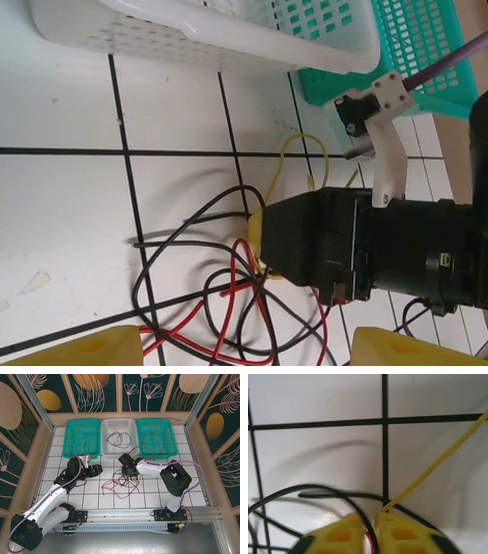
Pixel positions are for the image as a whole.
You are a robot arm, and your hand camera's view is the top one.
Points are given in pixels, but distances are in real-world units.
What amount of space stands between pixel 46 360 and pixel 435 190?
651mm

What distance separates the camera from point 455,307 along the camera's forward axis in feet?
0.710

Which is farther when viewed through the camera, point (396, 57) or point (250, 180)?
point (396, 57)

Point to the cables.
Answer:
(232, 295)

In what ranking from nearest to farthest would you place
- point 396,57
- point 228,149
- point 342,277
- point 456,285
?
1. point 456,285
2. point 342,277
3. point 228,149
4. point 396,57

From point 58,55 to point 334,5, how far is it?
0.714 feet

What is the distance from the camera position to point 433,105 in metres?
0.388

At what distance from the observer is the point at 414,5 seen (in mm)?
550

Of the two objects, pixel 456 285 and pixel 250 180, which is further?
pixel 250 180

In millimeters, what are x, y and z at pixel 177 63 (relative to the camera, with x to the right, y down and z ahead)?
(-50, -89, 309)

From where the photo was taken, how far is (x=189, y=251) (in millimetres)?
281

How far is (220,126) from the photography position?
33.1 cm

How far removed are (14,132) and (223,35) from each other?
0.403 ft

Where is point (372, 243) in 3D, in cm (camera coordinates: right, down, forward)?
(7.2, 3.4, 23.1)

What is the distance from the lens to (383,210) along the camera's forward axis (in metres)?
0.229

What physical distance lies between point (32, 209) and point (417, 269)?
0.206 meters

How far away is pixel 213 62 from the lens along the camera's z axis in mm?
306

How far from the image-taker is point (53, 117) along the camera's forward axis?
0.775ft
